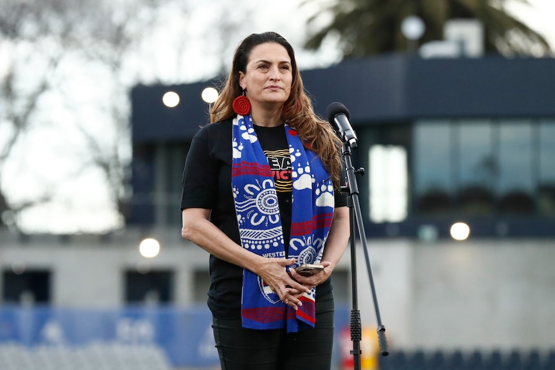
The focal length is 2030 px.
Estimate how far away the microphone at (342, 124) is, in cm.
820.3
